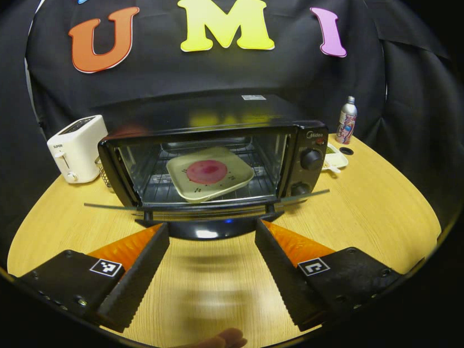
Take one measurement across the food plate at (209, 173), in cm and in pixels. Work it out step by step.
True span: about 14.6 cm
Edge pixels: (174, 185), (243, 161)
Span in pixels = sqrt((243 - 174)^2 + (185 - 161)^2) = 73 px
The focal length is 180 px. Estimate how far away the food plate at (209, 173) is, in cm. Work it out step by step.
Distance = focal length * true span / span in pixels = 180 * 14.6 / 73 = 36.0 cm
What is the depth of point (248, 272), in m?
0.20
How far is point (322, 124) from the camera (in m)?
0.21
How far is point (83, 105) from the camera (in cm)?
55.9
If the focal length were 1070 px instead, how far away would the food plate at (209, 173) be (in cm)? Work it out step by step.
Distance = focal length * true span / span in pixels = 1070 * 14.6 / 73 = 214.0 cm
